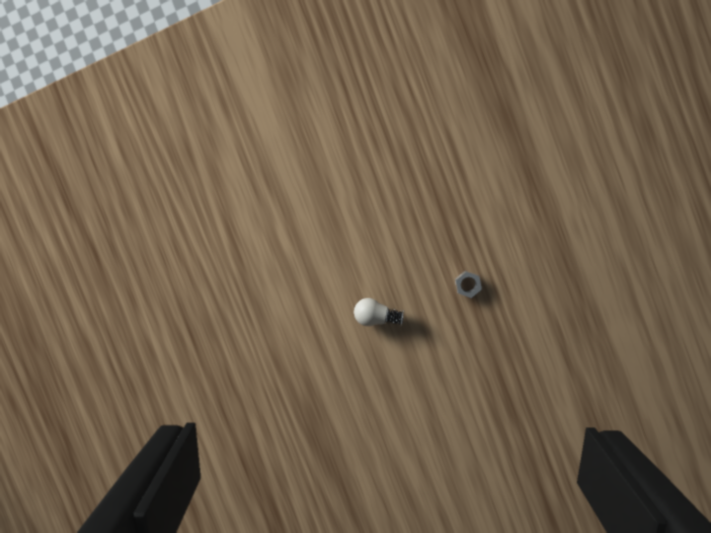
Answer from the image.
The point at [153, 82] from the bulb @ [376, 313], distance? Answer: 237 mm
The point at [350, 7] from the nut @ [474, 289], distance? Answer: 214 mm
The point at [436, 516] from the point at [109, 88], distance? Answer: 402 mm
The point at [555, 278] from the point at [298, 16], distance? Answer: 257 mm
